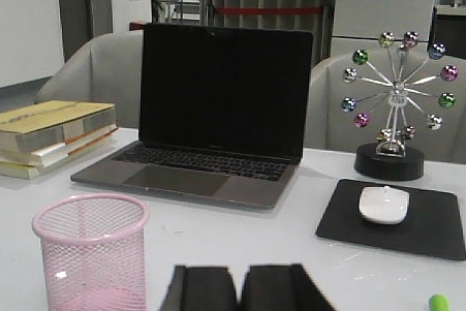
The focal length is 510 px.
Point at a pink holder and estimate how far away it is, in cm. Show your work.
Location: (96, 240)
Opposite edges: (44, 271), (144, 271)
Apparent size = 144 - 44 = 100 px
Real size ~ 7.6 cm
Distance = focal length * real size / apparent size = 510 * 7.6 / 100 = 38.8 cm
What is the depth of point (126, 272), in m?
0.397
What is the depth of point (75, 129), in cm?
82.8
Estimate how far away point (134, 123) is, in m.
1.320
